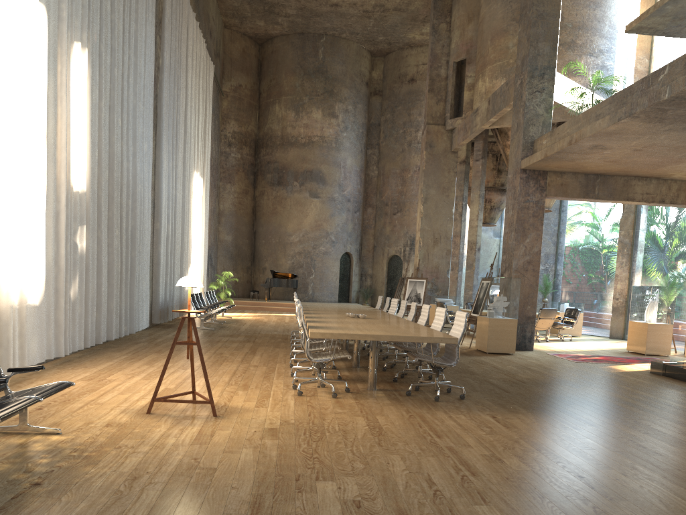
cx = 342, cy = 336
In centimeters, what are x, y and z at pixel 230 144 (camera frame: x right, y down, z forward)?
(-484, -825, 2523)

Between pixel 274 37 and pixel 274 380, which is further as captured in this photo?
pixel 274 37

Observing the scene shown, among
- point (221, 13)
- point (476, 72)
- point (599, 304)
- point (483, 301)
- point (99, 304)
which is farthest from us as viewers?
point (483, 301)

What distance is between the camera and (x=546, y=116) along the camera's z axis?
12.4 meters

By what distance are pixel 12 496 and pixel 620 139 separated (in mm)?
9959

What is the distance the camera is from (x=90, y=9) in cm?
861

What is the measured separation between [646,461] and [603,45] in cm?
1408

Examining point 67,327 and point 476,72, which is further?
point 476,72

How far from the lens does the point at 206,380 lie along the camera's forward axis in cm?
548

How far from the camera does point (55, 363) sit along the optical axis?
804 cm

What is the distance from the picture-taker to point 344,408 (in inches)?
241

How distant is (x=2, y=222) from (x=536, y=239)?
10.1m

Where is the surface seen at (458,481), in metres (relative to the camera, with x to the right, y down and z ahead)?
(0.78, 0.98, 3.98)

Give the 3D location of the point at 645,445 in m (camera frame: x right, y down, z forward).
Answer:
(2.67, 0.95, 5.19)

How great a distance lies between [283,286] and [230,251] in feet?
11.2

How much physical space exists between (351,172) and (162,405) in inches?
857

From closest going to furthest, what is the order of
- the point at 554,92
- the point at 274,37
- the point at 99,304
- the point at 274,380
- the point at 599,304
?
the point at 274,380 → the point at 99,304 → the point at 554,92 → the point at 274,37 → the point at 599,304

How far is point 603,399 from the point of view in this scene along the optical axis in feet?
24.1

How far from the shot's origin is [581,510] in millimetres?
3562

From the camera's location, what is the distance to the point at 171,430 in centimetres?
489

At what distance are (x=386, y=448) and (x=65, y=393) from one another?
3.54 metres

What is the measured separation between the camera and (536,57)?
1224 cm

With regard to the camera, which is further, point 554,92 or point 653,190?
point 554,92
